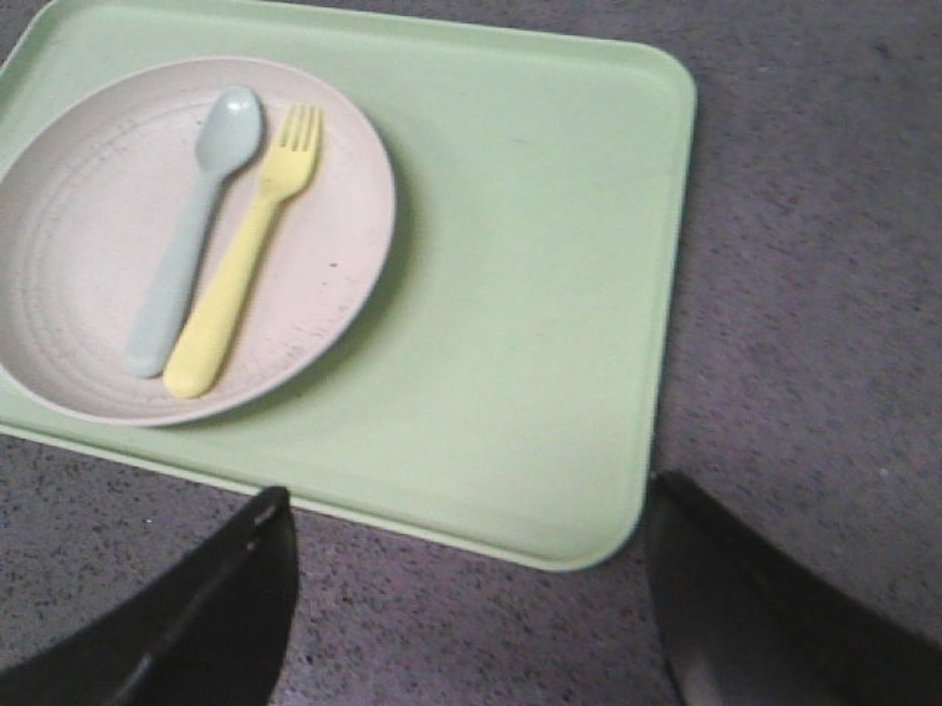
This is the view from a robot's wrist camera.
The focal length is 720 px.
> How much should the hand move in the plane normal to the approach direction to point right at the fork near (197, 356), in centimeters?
The alignment correction needed for the fork near (197, 356) in the end effector's frame is 12.2 cm left and 4.9 cm down.
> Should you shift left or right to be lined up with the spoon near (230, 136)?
My answer: left.
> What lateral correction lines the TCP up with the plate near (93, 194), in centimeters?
Roughly 19.4 cm left for the plate near (93, 194).
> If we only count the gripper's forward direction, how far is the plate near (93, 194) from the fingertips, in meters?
It's 0.273 m.
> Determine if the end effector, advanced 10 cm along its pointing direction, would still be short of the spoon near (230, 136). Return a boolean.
True
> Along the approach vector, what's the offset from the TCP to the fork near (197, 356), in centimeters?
19.6 cm from the fingertips.
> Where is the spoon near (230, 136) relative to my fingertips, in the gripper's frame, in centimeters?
Move 12.5 cm left, 3.6 cm up and 28.3 cm forward.
